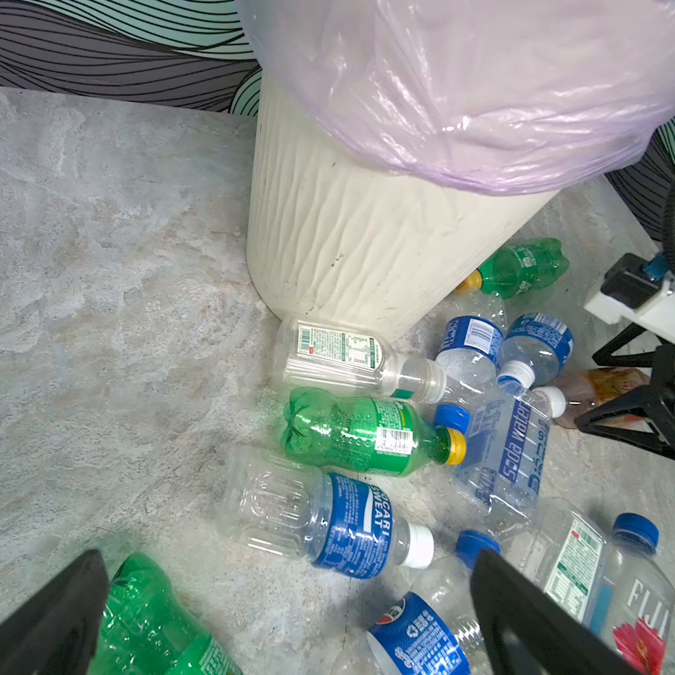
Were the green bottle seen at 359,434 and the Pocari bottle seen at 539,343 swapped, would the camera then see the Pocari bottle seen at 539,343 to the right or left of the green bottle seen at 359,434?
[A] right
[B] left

[B] left

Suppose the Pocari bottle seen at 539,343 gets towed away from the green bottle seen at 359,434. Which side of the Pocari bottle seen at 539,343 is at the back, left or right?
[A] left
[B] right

[A] left

